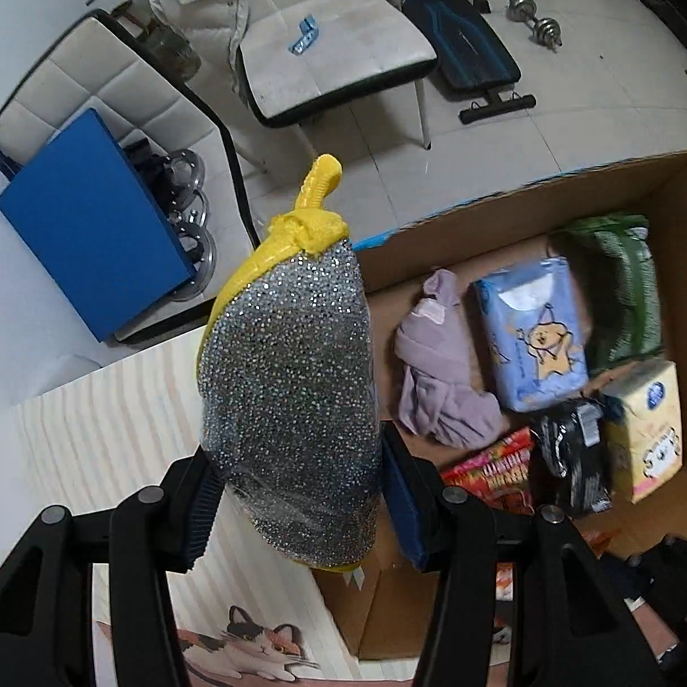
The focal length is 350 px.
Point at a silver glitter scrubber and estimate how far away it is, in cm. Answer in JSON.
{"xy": [293, 400], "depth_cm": 8.2}
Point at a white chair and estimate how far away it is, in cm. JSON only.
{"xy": [96, 74], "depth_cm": 40.5}
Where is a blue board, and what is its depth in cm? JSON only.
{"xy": [90, 226], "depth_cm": 55.1}
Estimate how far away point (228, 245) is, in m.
0.623
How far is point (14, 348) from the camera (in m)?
0.480
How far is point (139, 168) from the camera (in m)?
0.611
